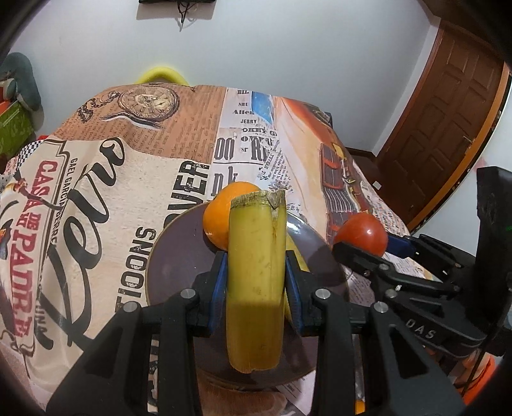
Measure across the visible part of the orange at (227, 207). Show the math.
Real size ≈ 6.0 cm
Edge pixels: (210, 241), (241, 181)
Size in pixels = √((241 − 210)² + (241 − 181)²) = 68 px
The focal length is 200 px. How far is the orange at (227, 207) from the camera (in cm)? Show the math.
Distance = focal length × real size / size in pixels = 200 × 6.0 / 68 = 17.6 cm
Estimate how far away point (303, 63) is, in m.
1.007
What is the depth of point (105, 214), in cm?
17.5
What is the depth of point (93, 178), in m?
0.176
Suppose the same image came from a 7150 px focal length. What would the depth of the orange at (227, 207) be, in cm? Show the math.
Distance = focal length × real size / size in pixels = 7150 × 6.0 / 68 = 630.9 cm
